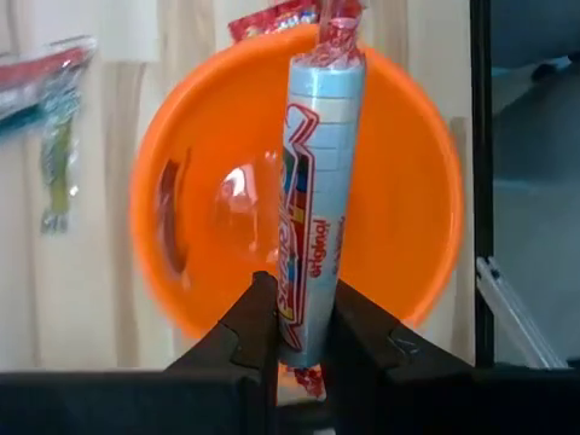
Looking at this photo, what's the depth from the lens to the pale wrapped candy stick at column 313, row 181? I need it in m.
roughly 0.071 metres
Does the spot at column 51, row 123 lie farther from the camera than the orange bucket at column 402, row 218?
yes
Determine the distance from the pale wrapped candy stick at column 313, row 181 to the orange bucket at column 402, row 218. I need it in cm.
roughly 17.4 centimetres
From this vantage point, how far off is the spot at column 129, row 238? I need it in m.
roughly 0.289 metres
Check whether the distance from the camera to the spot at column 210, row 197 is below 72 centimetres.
yes
